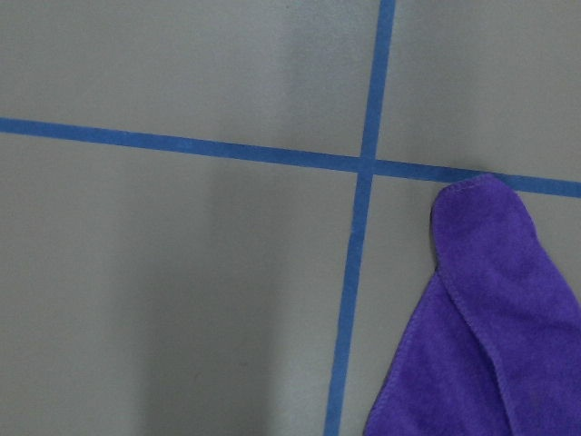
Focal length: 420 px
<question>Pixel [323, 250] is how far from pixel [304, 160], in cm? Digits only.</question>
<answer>5.9</answer>
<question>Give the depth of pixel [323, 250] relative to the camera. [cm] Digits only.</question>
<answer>27.0</answer>
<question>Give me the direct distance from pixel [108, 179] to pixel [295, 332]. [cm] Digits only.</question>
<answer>15.8</answer>
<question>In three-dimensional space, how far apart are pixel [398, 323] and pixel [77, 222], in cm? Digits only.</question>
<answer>22.0</answer>
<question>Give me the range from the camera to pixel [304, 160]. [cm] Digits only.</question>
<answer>27.0</answer>
